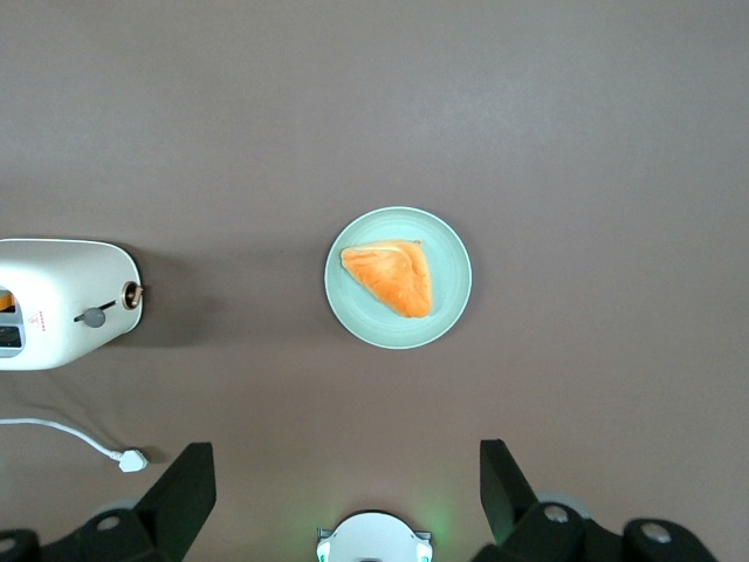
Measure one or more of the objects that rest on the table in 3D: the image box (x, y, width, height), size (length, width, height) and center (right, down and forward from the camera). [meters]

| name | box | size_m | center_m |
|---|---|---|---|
| light blue plate | [324, 207, 148, 142] | [0.196, 0.193, 0.019] | [0.033, -0.003, 0.628] |

